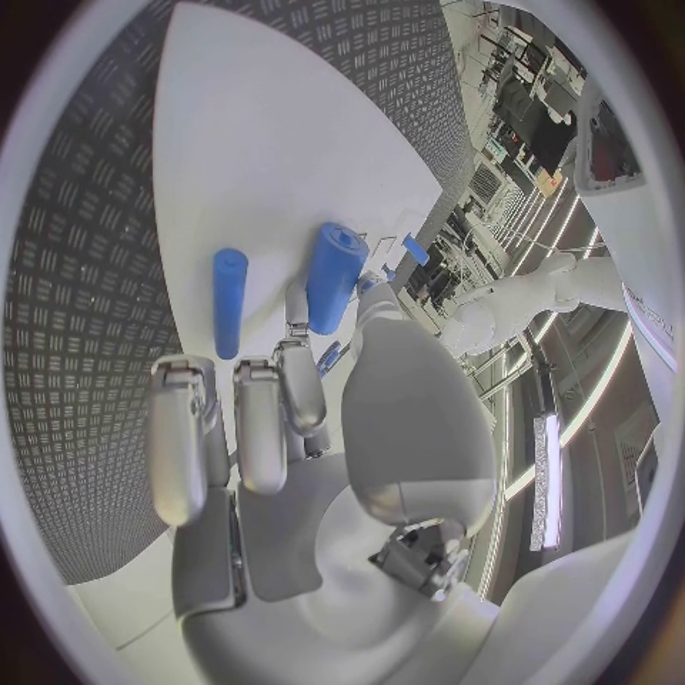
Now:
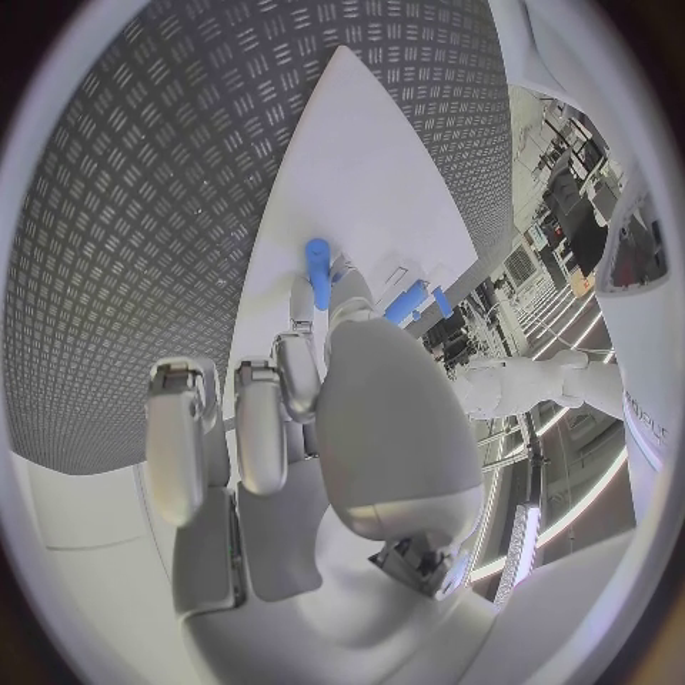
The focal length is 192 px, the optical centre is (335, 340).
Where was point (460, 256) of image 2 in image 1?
[424, 195]
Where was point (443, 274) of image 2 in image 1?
[410, 220]
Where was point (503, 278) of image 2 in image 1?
[470, 201]
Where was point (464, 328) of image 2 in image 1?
[443, 263]
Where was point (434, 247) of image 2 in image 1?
[394, 197]
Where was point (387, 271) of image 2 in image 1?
hidden
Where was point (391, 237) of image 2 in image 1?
[340, 205]
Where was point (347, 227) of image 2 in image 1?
[280, 218]
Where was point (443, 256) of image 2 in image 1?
[406, 202]
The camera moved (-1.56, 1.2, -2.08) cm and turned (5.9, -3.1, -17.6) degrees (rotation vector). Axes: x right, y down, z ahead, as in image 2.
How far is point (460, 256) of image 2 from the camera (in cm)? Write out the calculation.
Same point in image 1: (424, 195)
Lens distortion: too large to triangulate
Estimated depth ≈ 24.9 cm
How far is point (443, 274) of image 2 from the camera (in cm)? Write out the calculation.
Same point in image 1: (410, 220)
Lens distortion: too large to triangulate
Estimated depth ≈ 27.0 cm
